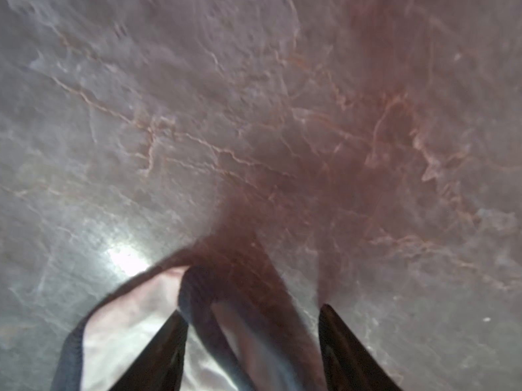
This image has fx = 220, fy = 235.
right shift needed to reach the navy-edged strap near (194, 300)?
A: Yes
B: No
B
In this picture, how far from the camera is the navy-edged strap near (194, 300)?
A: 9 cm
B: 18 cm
A
